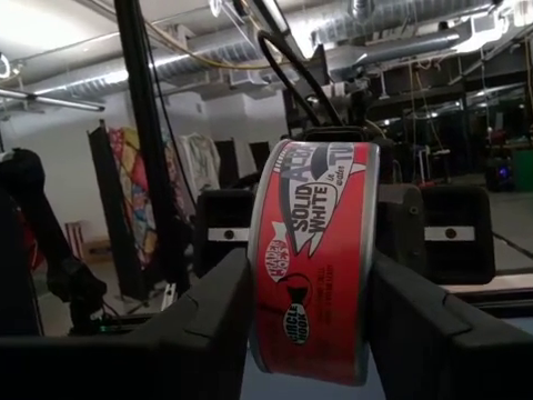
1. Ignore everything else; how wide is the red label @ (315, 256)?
I'd say 0.03 metres.
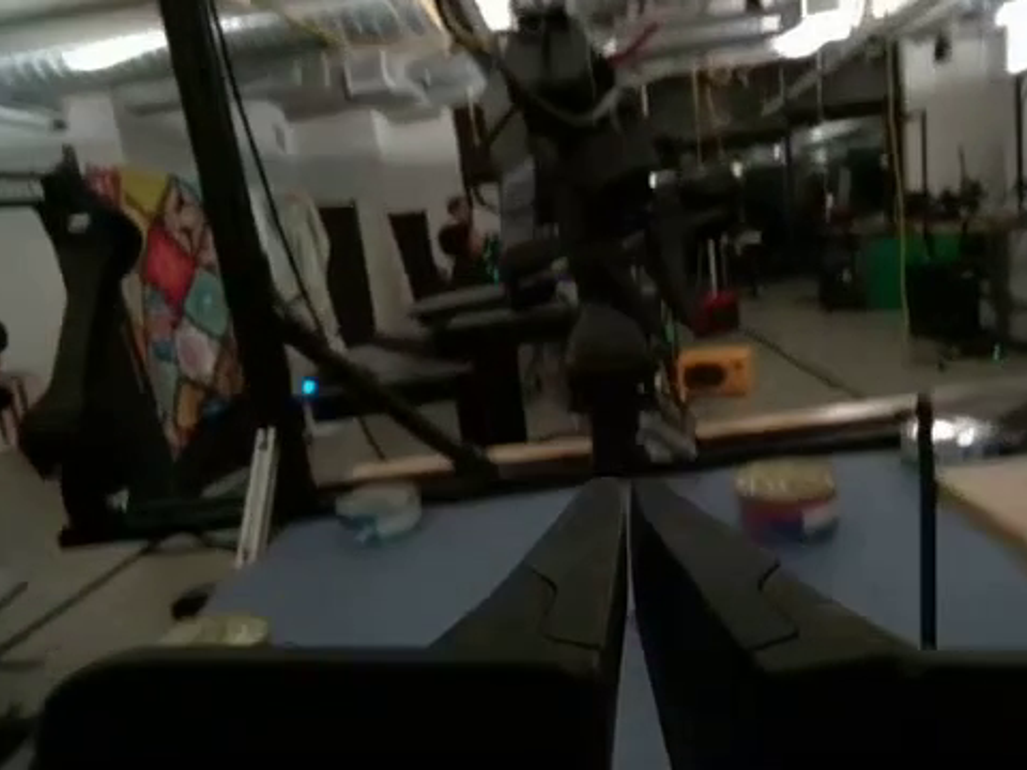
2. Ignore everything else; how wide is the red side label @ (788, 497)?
I'd say 0.08 metres.
